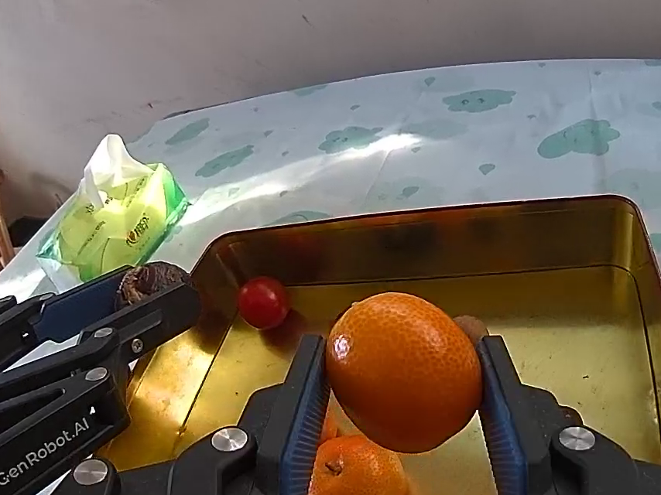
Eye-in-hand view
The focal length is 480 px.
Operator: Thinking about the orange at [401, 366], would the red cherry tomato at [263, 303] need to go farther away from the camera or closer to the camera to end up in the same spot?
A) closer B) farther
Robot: A
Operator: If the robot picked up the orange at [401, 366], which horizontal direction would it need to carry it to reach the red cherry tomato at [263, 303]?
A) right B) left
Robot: B
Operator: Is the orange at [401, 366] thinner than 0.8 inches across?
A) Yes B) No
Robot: B
